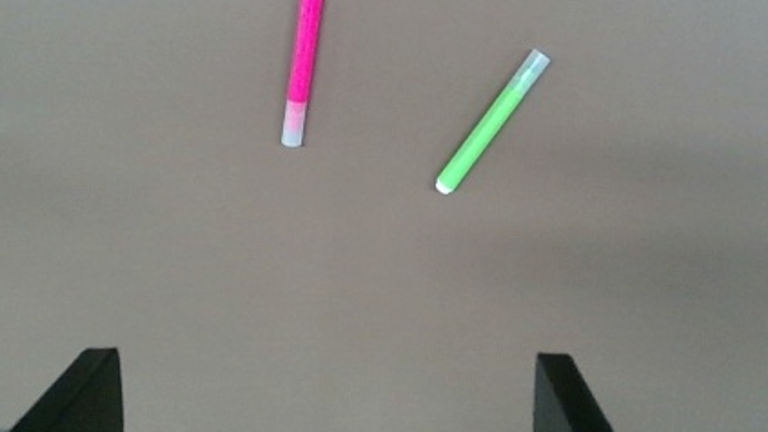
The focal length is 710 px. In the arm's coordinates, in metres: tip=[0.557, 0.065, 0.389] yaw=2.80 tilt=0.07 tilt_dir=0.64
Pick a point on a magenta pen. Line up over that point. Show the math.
Magenta pen: pixel (304, 62)
Going straight down, the gripper lands at: (383, 103)
Gap right in the picture ≈ -0.061 m
Gap up in the picture ≈ 0.034 m
Picture right, in the arm's axes = (cos(yaw), sin(yaw)) = (cos(2.80), sin(2.80)) = (-0.942, 0.335)
Picture up, in the arm's axes = (-sin(yaw), cos(yaw)) = (-0.335, -0.942)
Move = gap right × picture right + gap up × picture up = -0.061 × (-0.942, 0.335) + 0.034 × (-0.335, -0.942) = (0.046, -0.052) m
Goal = tip + move = (0.557, 0.065) + (0.046, -0.052) = (0.603, 0.013) m
Length of the move = √(0.046² + (-0.052)²) = 0.069 m
Lined up to begin with (within 0.02 m)? 0.069 ≥ 0.02, so no
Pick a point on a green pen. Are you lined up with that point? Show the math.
Green pen: pixel (489, 120)
Going straight down, the gripper lands at: (383, 103)
Gap right in the picture ≈ 0.082 m
Gap up in the picture ≈ -0.012 m
Picture right, in the arm's axes = (cos(yaw), sin(yaw)) = (cos(2.80), sin(2.80)) = (-0.942, 0.335)
Picture up, in the arm's axes = (-sin(yaw), cos(yaw)) = (-0.335, -0.942)
Move = gap right × picture right + gap up × picture up = 0.082 × (-0.942, 0.335) + (-0.012) × (-0.335, -0.942) = (-0.073, 0.039) m
Goal = tip + move = (0.557, 0.065) + (-0.073, 0.039) = (0.484, 0.104) m
Length of the move = √((-0.073)² + 0.039²) = 0.083 m
Lined up (within 0.02 m)? 0.083 ≥ 0.02, so no
